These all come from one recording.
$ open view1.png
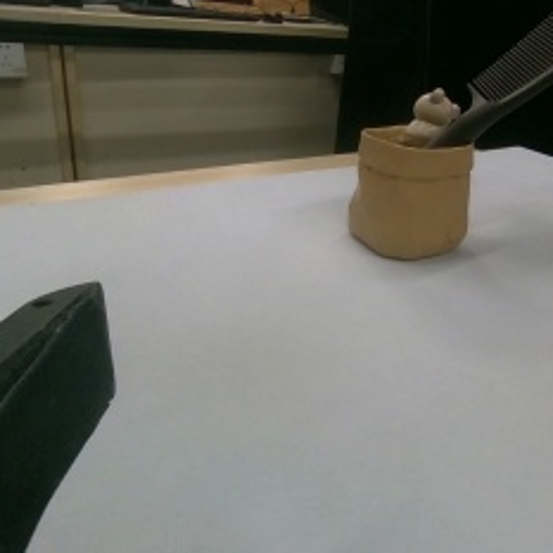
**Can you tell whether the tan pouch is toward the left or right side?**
right

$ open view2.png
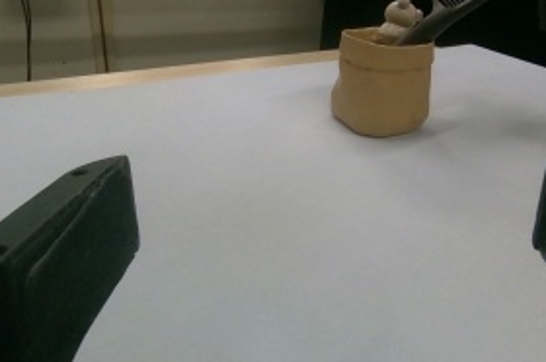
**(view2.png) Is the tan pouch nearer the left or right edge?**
right

